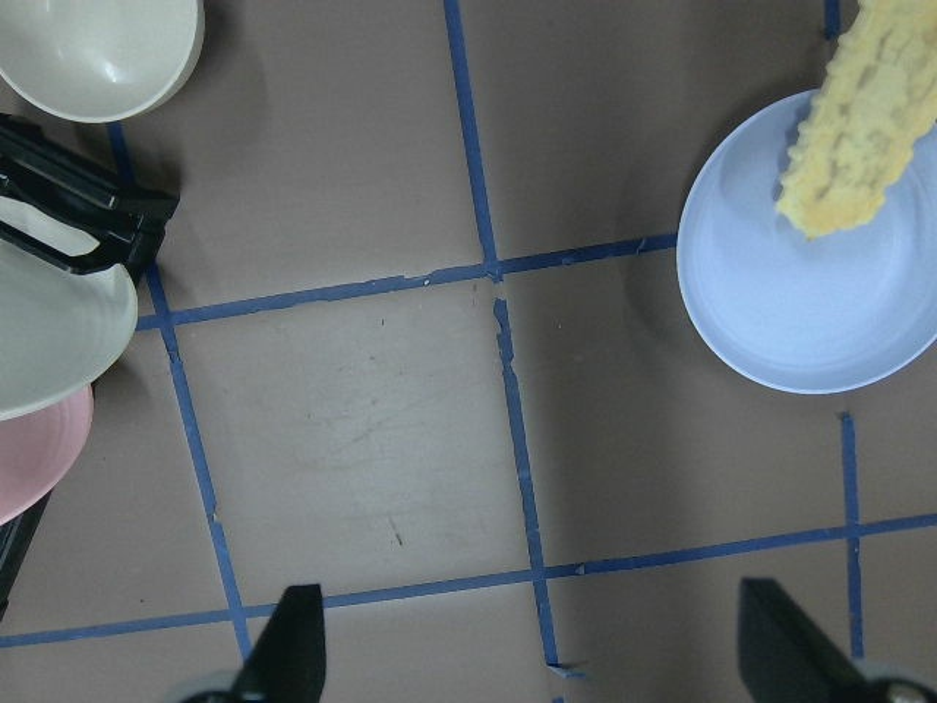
Before approaching the plate at pixel [827, 314], the arm must first move 0.24 m to the right and 0.05 m up.
From the lens, the plate at pixel [827, 314] is about 0.47 m away.
